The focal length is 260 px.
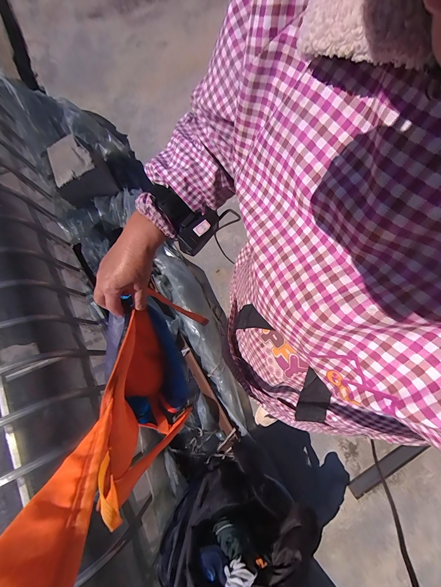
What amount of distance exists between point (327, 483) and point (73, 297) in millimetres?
1404

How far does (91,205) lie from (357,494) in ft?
6.008

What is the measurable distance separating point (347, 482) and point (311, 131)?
4.626 feet

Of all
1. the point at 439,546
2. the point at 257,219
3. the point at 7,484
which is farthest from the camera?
the point at 439,546

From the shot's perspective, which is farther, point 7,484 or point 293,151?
point 7,484

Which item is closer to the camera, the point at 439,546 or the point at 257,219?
the point at 257,219

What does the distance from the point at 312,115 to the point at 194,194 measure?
0.219 metres

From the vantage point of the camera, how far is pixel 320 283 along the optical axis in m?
0.162

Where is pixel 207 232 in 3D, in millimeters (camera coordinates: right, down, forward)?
(-20, -88, 372)

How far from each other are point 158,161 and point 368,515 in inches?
60.27

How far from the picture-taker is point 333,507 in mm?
1066

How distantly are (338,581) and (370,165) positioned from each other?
60.43 inches

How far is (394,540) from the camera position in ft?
3.549

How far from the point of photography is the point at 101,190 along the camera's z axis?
1334 mm

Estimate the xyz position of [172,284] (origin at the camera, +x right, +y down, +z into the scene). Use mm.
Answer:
(-232, -43, 1237)

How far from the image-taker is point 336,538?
1060 millimetres

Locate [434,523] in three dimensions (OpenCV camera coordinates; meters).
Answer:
(0.882, 0.948, 1.056)

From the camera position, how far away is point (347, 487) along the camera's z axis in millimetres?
1106

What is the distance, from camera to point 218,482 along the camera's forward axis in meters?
0.820

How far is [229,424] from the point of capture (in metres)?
1.140

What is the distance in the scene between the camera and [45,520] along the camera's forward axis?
0.140 m

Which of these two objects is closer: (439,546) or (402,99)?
(402,99)

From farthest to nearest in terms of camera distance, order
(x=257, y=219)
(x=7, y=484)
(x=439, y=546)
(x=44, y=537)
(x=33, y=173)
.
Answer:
(x=33, y=173)
(x=439, y=546)
(x=7, y=484)
(x=257, y=219)
(x=44, y=537)
